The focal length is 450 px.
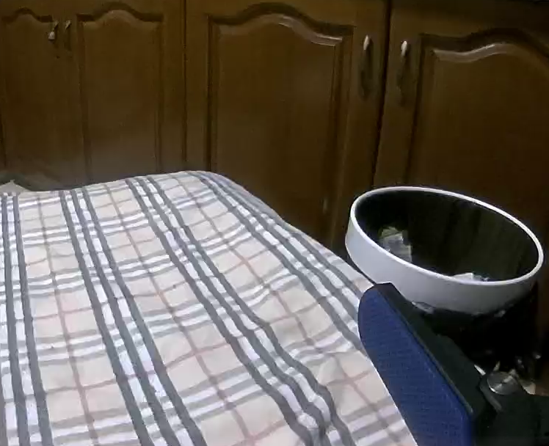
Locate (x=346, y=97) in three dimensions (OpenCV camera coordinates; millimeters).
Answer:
(142, -232, 839)

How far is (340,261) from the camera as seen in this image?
382 mm

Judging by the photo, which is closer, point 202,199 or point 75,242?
point 75,242

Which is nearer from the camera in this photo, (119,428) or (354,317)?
(119,428)

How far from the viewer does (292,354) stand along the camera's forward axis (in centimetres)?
29.7

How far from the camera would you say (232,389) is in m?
0.263

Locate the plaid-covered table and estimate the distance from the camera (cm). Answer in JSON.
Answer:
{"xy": [93, 317], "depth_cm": 30.7}

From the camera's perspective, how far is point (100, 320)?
0.306 m

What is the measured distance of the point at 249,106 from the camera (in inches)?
37.14

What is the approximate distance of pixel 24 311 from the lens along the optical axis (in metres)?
0.302

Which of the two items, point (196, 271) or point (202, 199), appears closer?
point (196, 271)

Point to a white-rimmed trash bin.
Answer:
(445,266)

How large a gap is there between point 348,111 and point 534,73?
0.367 meters

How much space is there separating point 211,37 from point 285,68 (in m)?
0.183

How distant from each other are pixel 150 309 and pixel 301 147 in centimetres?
65.5

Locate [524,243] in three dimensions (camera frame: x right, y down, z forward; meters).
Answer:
(0.264, 0.030, 0.424)

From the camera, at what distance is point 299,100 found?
0.885 meters

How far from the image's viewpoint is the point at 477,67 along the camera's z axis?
27.81 inches

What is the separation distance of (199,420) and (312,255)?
18.4cm
